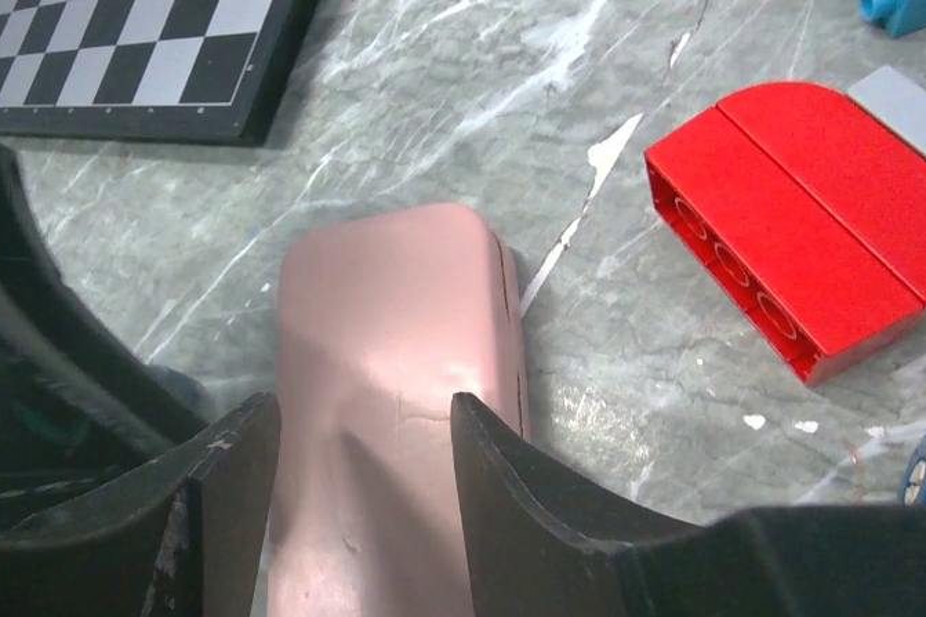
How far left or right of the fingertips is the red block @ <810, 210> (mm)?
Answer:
97 to the right
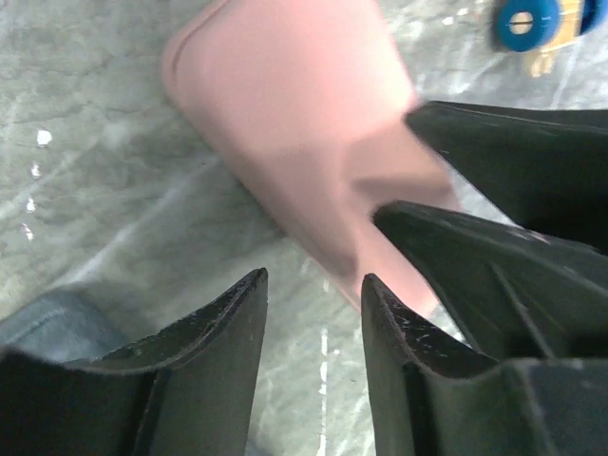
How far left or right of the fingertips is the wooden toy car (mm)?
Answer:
103 to the right
